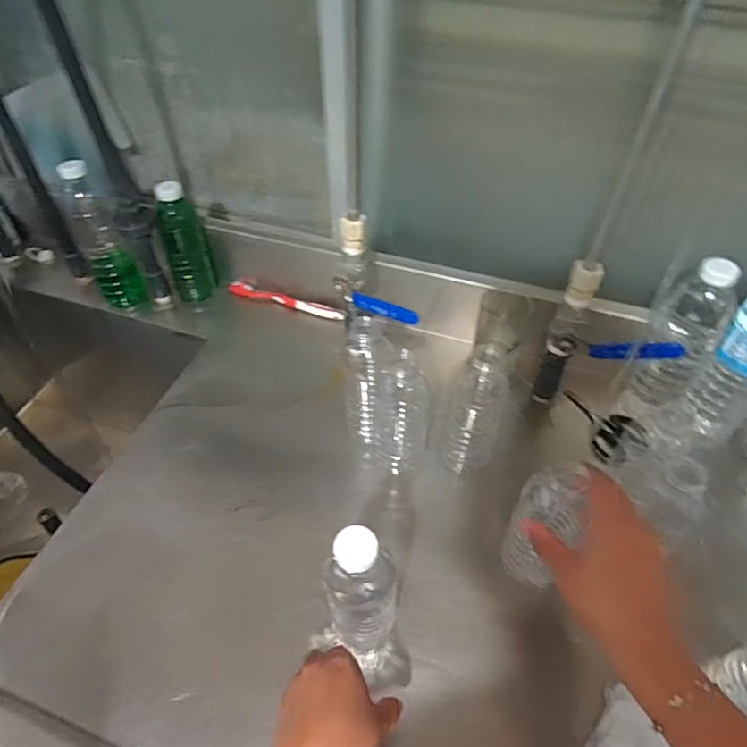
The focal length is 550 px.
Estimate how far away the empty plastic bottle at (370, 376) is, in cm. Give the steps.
Opposite edges: (371, 317), (364, 459)
Physical size across the line of sight ≈ 16.1 cm
Size in the image = √((371 − 364)² + (459 − 317)²) = 142 px
Distance from the camera = focal length × physical size / size in the image = 550 × 16.1 / 142 = 62.4 cm
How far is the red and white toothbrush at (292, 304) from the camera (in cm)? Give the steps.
Opposite edges: (228, 285), (344, 317)
Physical size across the line of sight ≈ 17.8 cm
Size in the image = √((344 − 228)² + (317 − 285)²) = 120 px
Distance from the camera = focal length × physical size / size in the image = 550 × 17.8 / 120 = 81.6 cm
